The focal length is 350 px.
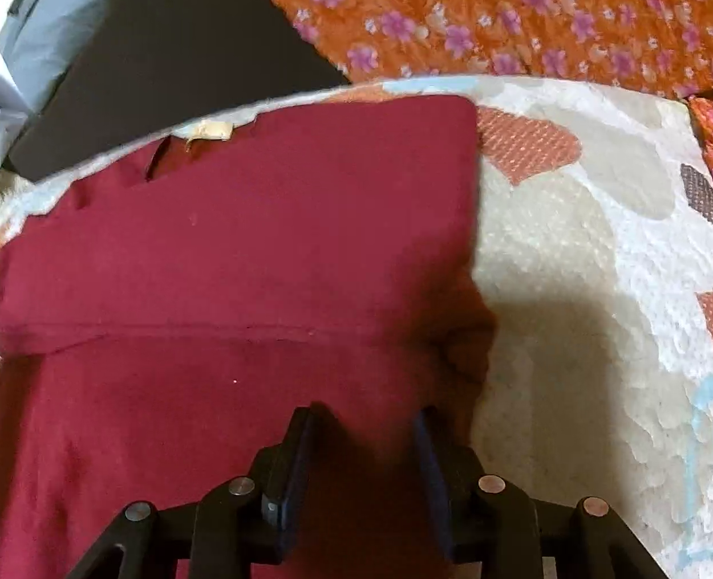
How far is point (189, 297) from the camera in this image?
15.1 centimetres

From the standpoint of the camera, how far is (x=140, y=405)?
13.1 centimetres

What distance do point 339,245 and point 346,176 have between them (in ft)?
0.13

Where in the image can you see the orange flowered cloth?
(527, 5)

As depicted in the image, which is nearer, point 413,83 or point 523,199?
point 523,199

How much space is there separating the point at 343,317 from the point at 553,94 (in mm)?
284

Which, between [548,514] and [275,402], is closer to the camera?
[548,514]

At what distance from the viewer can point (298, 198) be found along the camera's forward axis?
0.16 meters

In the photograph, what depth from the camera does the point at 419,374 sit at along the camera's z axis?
0.12 metres

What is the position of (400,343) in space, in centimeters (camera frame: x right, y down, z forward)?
(1.6, 2.0, 12.9)

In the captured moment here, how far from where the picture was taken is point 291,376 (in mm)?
131

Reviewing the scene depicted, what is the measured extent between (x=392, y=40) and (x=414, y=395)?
1.077ft

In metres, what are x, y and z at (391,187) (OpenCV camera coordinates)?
(0.015, -0.045, 0.150)

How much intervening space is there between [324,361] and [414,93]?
0.25m

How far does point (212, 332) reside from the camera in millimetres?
145

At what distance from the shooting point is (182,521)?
0.207ft

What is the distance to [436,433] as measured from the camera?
96mm

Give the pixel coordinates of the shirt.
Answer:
(242, 233)

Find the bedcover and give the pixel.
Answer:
(612, 325)

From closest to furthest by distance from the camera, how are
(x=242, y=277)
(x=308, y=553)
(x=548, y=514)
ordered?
(x=548, y=514)
(x=308, y=553)
(x=242, y=277)

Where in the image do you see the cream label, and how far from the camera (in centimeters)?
(211, 130), 25.4 centimeters
